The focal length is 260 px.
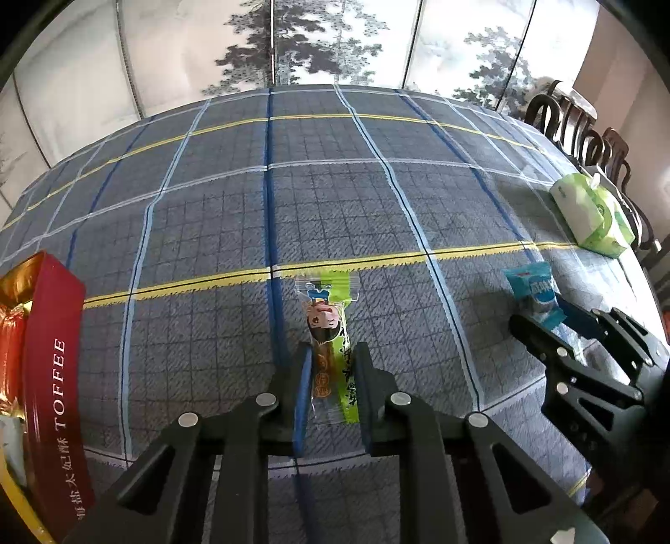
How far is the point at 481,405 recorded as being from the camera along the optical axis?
0.393 feet

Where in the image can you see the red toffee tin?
(50,355)

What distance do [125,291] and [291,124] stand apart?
9.34 inches

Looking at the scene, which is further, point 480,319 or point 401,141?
point 401,141

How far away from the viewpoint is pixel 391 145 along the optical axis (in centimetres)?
23.7

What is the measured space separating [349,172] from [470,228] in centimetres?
11.2

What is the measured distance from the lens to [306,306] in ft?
0.384

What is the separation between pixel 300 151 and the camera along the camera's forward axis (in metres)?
0.218

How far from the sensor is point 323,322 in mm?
113

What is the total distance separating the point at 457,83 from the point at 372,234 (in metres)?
1.086

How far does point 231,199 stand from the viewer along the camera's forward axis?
7.16 inches

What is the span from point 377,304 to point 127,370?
0.524ft

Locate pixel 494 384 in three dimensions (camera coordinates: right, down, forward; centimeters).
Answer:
(9.8, 6.1, 12.6)

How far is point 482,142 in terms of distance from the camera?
0.281 m

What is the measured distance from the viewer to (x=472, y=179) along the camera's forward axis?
223 mm

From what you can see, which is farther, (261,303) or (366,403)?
(261,303)

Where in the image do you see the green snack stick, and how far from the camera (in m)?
(331, 334), 0.112 m

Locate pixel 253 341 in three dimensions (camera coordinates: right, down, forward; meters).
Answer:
(-0.043, 0.030, 0.131)

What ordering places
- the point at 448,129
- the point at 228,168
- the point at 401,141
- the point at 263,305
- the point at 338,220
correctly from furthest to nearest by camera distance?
1. the point at 448,129
2. the point at 401,141
3. the point at 228,168
4. the point at 338,220
5. the point at 263,305

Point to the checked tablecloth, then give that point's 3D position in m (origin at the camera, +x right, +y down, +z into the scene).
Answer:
(335, 188), at (0.001, -0.076, 0.194)
